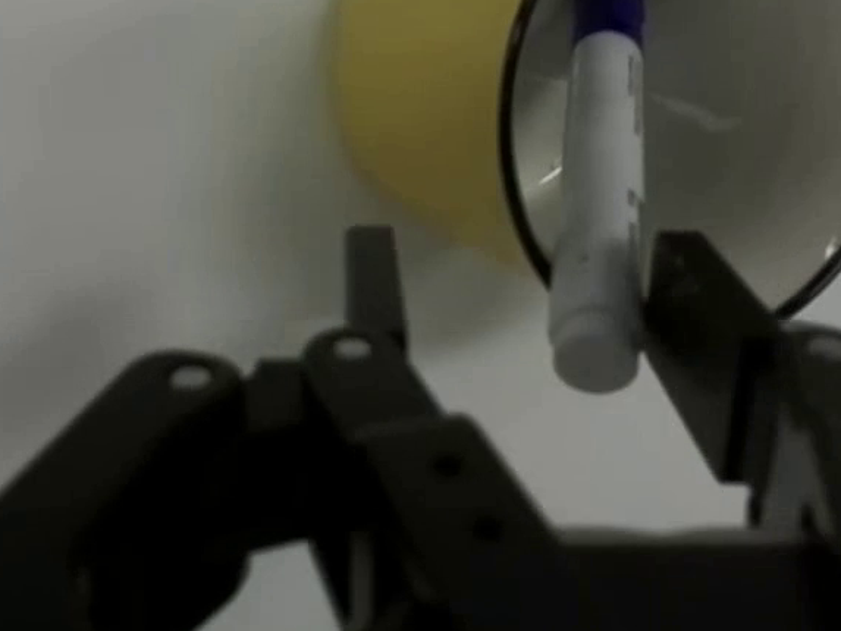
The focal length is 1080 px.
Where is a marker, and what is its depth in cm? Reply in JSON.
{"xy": [596, 333], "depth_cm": 16.5}
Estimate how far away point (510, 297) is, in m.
0.278
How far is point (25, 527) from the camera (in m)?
0.095
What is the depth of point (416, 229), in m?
0.263
